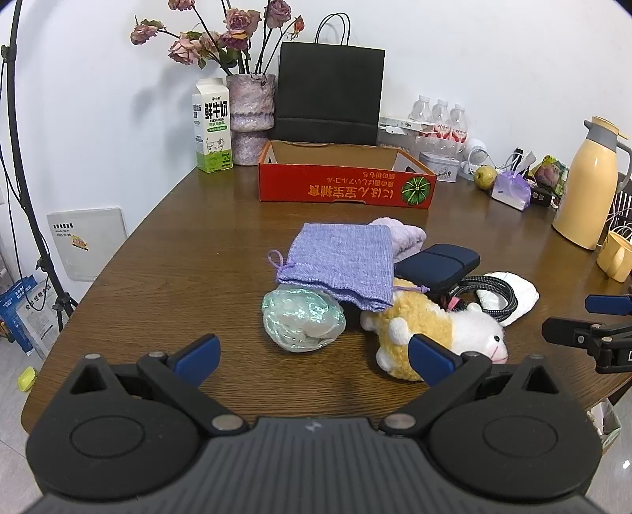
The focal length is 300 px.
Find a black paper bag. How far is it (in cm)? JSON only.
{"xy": [330, 94], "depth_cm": 62.1}
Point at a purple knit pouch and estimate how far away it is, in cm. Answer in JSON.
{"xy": [343, 260], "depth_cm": 25.6}
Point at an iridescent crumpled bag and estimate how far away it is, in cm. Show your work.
Pixel: (301, 318)
Edges: (262, 318), (345, 318)
Size in the image = 345 - 262 = 83 px
Actual size: about 6.3 cm
Depth = focal length * actual size / size in the image = 300 * 6.3 / 83 = 22.8 cm
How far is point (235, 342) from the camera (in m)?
0.248
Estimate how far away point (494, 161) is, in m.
0.821
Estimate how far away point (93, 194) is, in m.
0.812
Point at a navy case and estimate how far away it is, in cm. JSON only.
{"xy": [436, 262], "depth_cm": 30.0}
